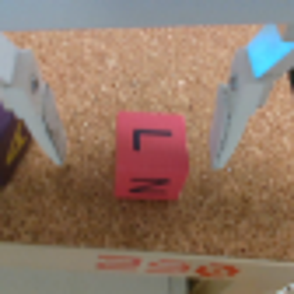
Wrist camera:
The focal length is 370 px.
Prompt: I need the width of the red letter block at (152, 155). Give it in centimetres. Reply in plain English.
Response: Approximately 3.4 centimetres.

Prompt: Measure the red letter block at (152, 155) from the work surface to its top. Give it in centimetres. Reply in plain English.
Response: Its top is 3.7 centimetres up.

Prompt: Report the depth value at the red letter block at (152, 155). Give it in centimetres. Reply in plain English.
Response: Roughly 17.7 centimetres.

